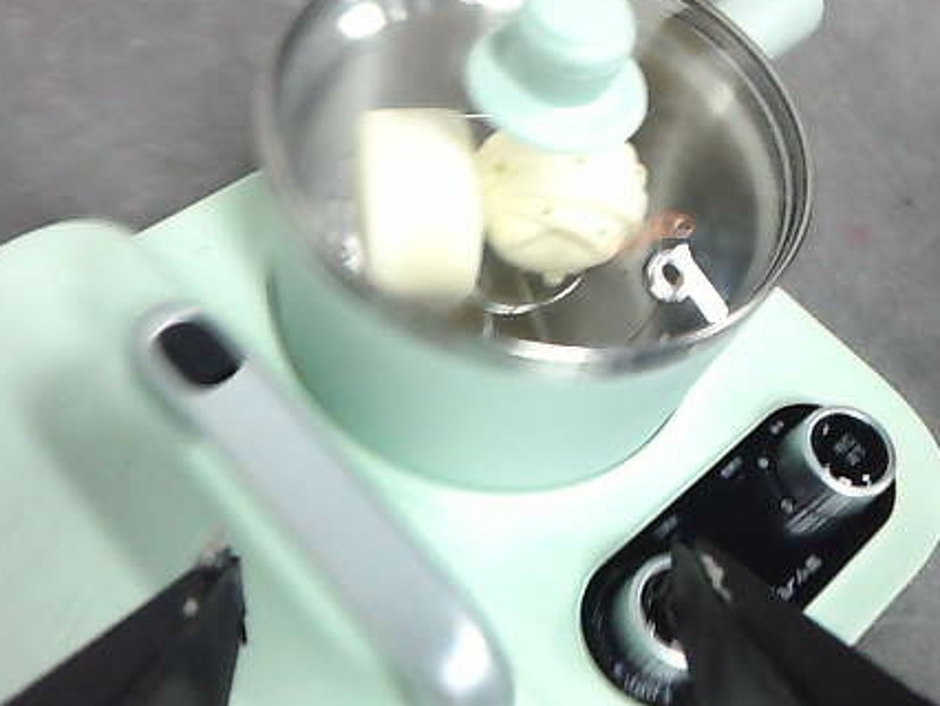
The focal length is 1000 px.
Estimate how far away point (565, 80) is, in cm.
26.0
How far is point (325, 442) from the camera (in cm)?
24.9
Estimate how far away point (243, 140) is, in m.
0.455
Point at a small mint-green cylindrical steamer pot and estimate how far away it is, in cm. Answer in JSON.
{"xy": [532, 382], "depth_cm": 25.9}
